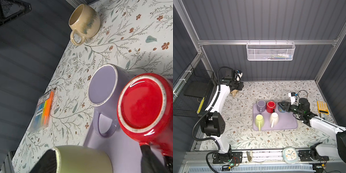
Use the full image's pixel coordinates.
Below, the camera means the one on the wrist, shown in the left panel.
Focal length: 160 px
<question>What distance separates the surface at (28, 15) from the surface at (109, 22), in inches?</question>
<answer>15.5in</answer>
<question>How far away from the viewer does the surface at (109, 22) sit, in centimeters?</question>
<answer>51.0cm</answer>
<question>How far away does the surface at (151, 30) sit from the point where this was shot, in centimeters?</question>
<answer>34.4cm</answer>
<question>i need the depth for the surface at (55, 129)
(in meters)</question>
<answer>0.511m</answer>
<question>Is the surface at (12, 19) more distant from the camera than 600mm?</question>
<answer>no</answer>
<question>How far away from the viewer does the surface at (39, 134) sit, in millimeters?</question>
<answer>586mm</answer>
